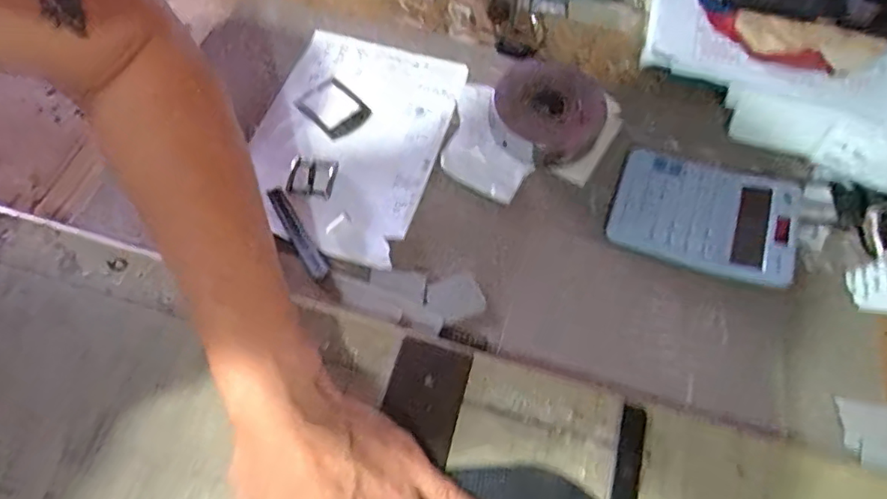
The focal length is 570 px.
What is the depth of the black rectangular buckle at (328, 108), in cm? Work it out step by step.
Edge pixels: (312, 88), (356, 129)
Real size ≈ 5.0 cm
Size in the image = √((356 - 312)² + (129 - 88)²) = 60 px
Distance from the camera = focal length · real size / size in the image = 570 · 5.0 / 60 = 47.5 cm
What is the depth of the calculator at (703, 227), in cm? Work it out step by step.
Edge pixels: (610, 208), (796, 251)
Real size ≈ 14.5 cm
Size in the image = √((796 - 610)² + (251 - 208)²) = 191 px
Distance from the camera = focal length · real size / size in the image = 570 · 14.5 / 191 = 43.3 cm
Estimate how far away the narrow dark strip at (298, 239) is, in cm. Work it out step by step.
Edge pixels: (273, 188), (324, 278)
Real size ≈ 7.6 cm
Size in the image = √((324 - 273)² + (278 - 188)²) = 103 px
Distance from the camera = focal length · real size / size in the image = 570 · 7.6 / 103 = 42.1 cm
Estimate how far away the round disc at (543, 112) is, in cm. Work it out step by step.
Edge pixels: (494, 106), (607, 106)
Real size ≈ 9.1 cm
Size in the image = 607 - 494 = 113 px
Distance from the camera = focal length · real size / size in the image = 570 · 9.1 / 113 = 45.9 cm
